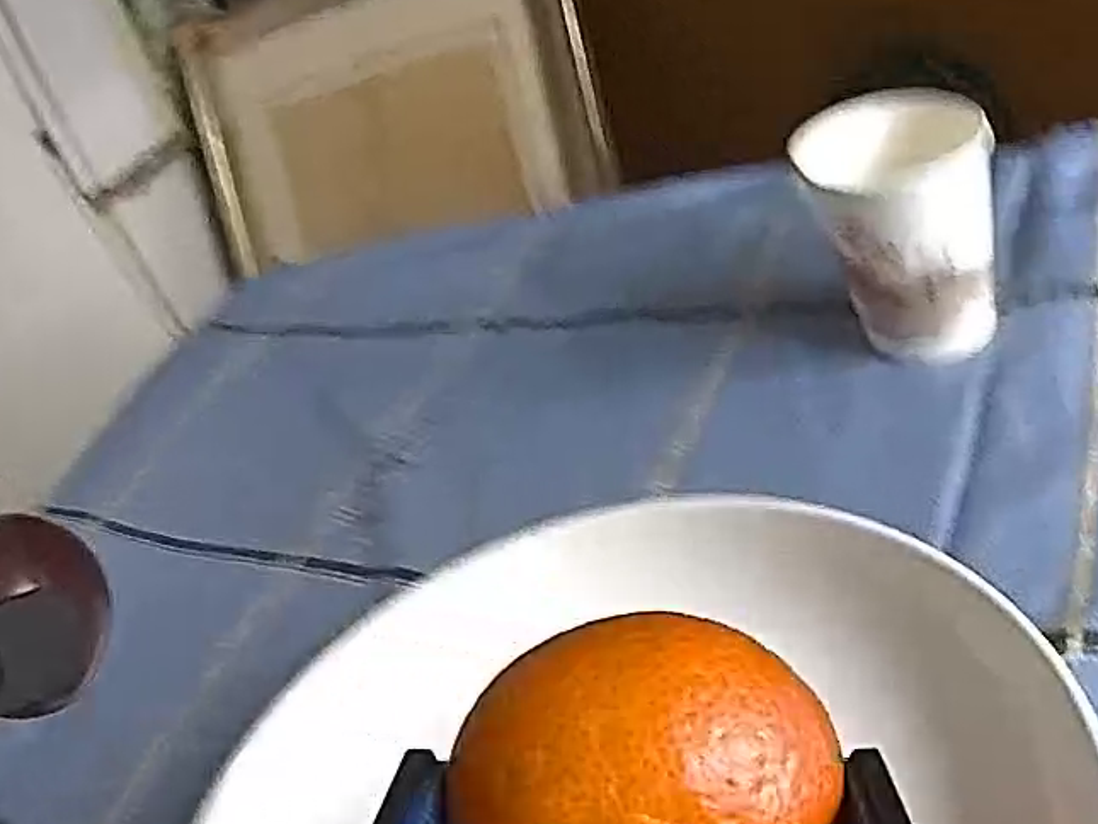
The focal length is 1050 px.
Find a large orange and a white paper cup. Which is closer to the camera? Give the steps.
Large orange: at (644, 777), depth ≈ 10.5 cm
White paper cup: at (909, 208), depth ≈ 34.2 cm
Depths: 10.5 < 34.2
Answer: large orange
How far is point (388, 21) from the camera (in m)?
1.23
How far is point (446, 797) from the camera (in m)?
0.11
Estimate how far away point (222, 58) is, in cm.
135.3
